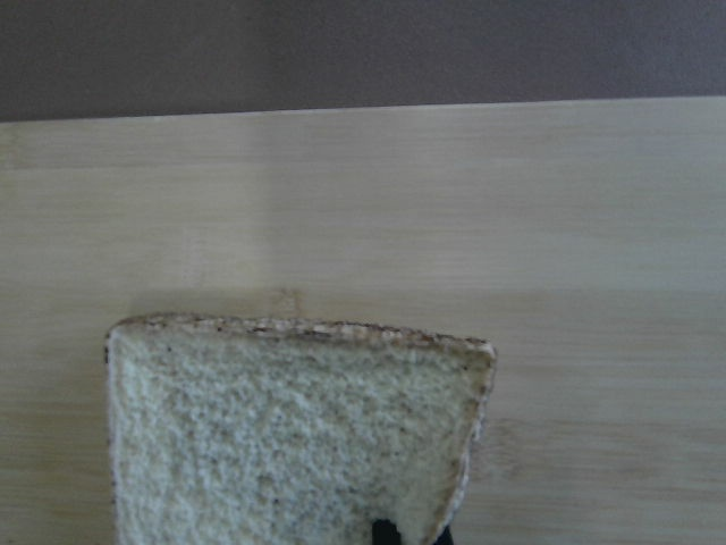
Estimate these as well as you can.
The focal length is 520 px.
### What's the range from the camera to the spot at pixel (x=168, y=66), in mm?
Depth: 177 millimeters.

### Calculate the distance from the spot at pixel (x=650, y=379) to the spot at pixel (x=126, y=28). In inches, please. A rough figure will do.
About 8 inches apart.

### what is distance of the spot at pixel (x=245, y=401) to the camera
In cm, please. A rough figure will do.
The depth is 15 centimeters.

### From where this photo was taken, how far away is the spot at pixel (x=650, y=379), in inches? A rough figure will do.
6 inches, roughly.

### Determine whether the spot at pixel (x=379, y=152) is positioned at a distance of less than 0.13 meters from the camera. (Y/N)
N

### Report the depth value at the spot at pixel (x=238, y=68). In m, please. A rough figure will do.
The camera is 0.17 meters from the spot at pixel (x=238, y=68).

